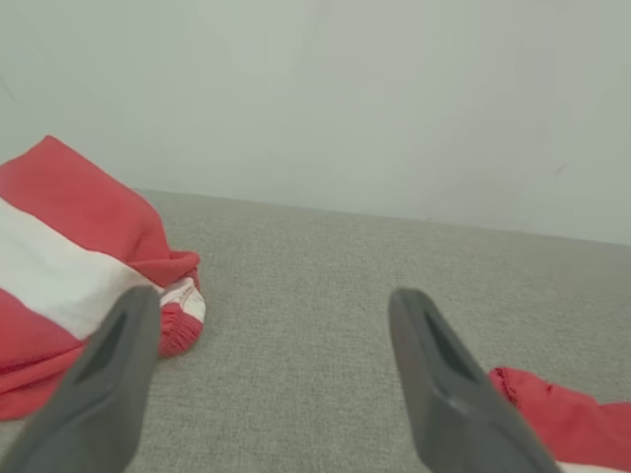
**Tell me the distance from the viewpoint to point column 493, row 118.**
617 mm.

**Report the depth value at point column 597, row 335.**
329 mm.

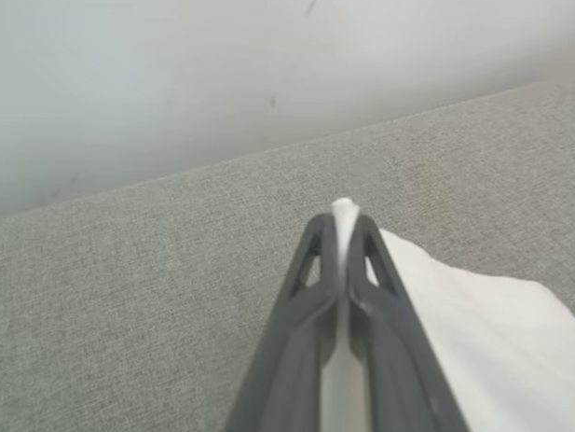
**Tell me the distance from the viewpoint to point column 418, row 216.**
238 mm.

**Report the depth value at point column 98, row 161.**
386 mm.

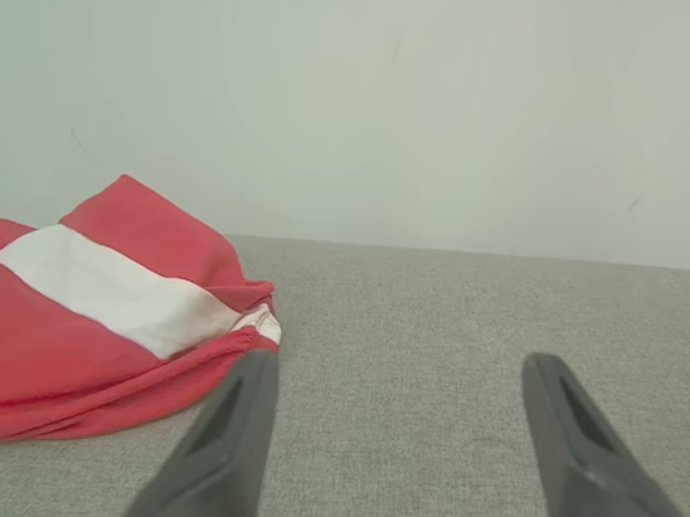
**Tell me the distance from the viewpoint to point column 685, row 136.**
627 mm.

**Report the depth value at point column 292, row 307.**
379 mm.

